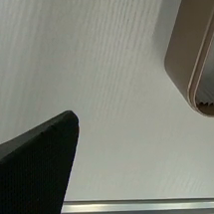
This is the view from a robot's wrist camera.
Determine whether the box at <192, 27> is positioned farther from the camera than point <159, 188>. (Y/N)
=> N
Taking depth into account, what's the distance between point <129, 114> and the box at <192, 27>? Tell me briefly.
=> The actual distance between point <129, 114> and the box at <192, 27> is close to 10.1 cm.
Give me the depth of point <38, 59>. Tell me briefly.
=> The depth of point <38, 59> is 29.9 cm.
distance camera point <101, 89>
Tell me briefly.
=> The z-distance from the camera to point <101, 89> is 32.2 cm.
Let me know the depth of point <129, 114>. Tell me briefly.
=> Point <129, 114> lies at roughly 34.1 cm from the camera.
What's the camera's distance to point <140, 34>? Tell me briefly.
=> Measured from the camera, point <140, 34> is 30.3 cm away.
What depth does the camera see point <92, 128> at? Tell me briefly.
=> The estimated depth of point <92, 128> from the camera is 33.9 cm.
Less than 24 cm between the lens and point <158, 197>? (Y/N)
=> N
